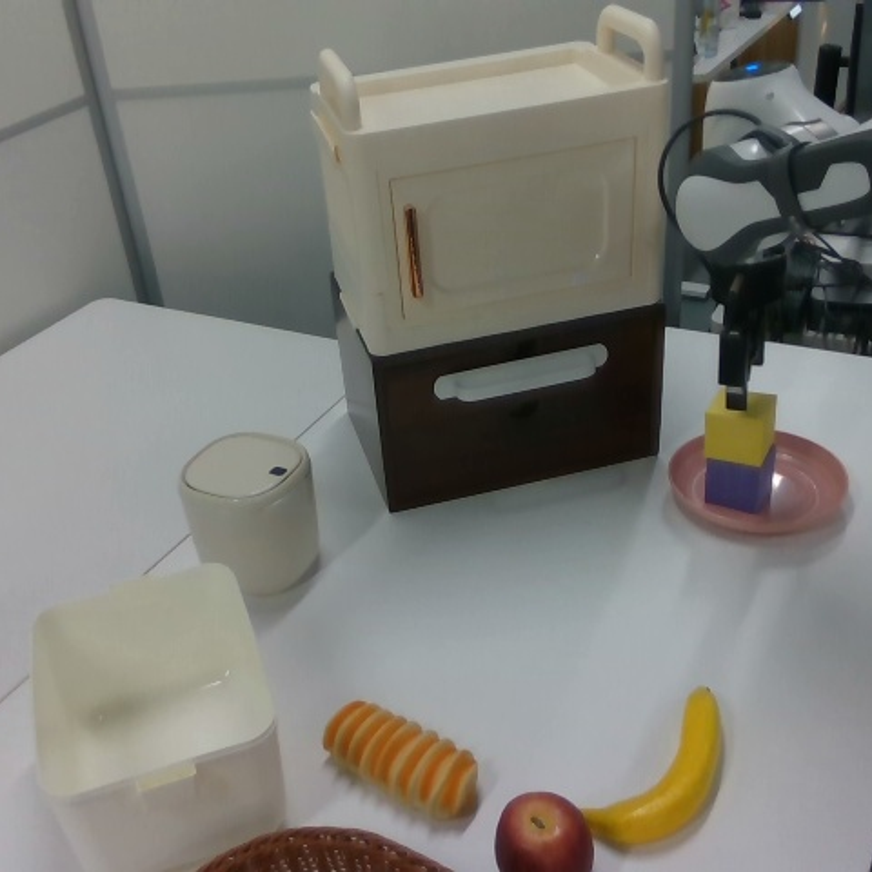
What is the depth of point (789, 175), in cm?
86.2
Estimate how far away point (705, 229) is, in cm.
95.2
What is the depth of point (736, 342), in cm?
111.2
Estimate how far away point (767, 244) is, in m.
0.963
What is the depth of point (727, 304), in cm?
112.9
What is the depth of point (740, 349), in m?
1.113
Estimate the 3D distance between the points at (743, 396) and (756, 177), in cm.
32.9
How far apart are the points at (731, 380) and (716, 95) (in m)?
0.285
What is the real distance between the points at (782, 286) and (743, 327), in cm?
5.5
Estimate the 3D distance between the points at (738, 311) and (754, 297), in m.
0.022
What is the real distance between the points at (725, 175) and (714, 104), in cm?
13.6
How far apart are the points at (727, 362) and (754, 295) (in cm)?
7.2
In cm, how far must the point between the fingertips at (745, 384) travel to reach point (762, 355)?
4.6
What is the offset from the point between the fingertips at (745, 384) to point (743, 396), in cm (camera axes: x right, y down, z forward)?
-1.6, 1.6, -4.8
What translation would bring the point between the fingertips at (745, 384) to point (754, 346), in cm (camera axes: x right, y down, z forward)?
-1.2, -3.6, -7.1
